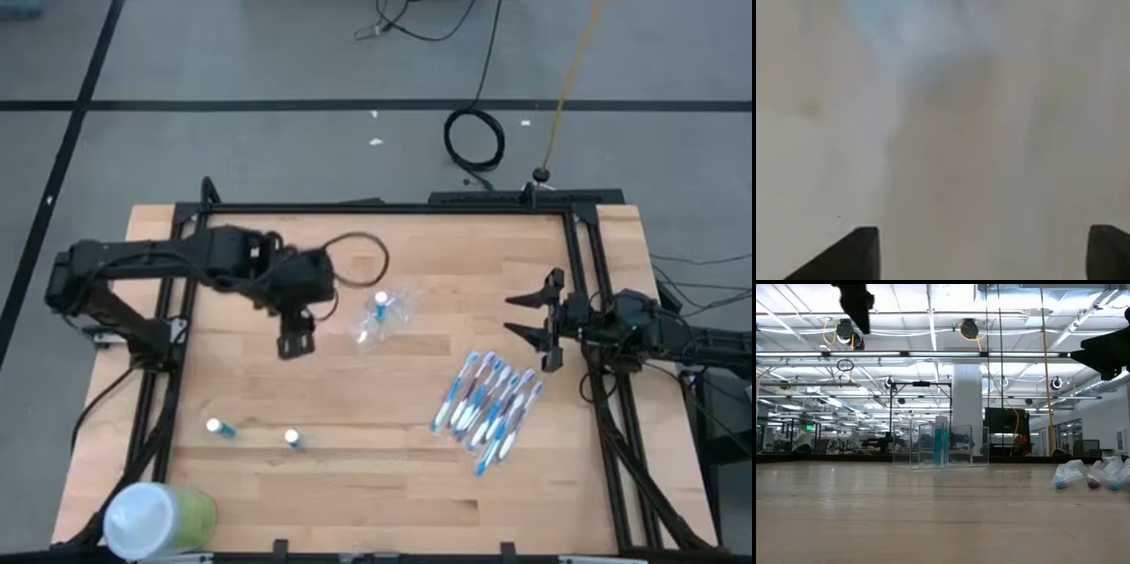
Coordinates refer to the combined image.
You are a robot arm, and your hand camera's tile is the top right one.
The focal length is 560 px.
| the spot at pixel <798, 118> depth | 32.5 centimetres. |
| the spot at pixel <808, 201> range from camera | 32.6 centimetres. |
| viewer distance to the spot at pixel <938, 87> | 32.7 centimetres. |
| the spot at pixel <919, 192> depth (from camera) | 32.7 centimetres. |
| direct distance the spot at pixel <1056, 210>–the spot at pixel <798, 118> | 16.0 centimetres. |
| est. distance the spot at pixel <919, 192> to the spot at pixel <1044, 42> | 11.4 centimetres. |
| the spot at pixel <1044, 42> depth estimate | 32.8 centimetres. |
